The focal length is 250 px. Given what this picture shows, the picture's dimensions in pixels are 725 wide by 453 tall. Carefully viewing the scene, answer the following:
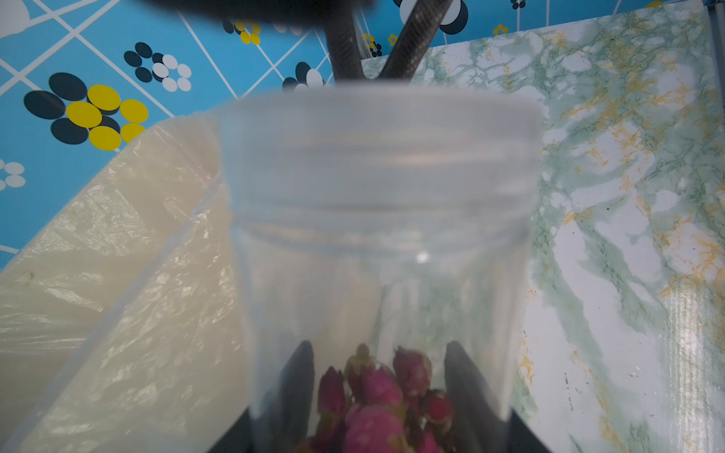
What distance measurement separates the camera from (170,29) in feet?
1.402

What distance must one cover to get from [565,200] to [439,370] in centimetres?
27.6

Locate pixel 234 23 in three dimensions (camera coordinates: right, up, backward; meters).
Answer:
(-0.282, 0.356, -0.507)

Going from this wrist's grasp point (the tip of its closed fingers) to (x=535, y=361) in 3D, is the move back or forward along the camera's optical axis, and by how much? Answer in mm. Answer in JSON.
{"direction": "forward", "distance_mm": 160}

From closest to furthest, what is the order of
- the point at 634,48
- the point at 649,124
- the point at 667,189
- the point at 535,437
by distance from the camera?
the point at 535,437 → the point at 667,189 → the point at 649,124 → the point at 634,48

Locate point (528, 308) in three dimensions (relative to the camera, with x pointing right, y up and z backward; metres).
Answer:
(0.170, -0.099, -0.281)

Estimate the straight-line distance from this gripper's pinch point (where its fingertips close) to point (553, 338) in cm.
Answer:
25.5

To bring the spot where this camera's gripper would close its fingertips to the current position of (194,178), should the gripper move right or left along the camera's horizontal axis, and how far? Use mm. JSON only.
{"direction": "left", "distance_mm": 188}

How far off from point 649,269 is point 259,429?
0.367 metres

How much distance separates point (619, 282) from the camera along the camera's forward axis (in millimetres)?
263

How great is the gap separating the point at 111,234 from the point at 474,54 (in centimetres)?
65.8

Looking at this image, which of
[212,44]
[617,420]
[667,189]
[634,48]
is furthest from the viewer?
[212,44]

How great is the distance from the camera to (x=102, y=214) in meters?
0.225

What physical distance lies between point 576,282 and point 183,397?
0.346 meters

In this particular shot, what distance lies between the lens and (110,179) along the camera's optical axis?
228 mm

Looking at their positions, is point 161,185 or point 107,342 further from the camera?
point 161,185

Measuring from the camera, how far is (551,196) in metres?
0.334

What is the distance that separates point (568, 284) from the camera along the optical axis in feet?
0.911

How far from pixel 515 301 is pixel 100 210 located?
417 mm

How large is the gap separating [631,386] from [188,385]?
1.103 feet

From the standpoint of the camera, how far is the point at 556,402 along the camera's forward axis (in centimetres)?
23.5

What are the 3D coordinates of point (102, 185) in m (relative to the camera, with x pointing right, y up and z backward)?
(-0.242, 0.023, -0.225)

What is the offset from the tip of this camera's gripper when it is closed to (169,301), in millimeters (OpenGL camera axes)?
(-91, 14, -17)

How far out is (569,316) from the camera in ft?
0.864

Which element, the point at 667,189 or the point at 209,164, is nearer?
the point at 209,164

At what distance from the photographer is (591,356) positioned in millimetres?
243

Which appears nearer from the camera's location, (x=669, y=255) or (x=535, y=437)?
(x=535, y=437)
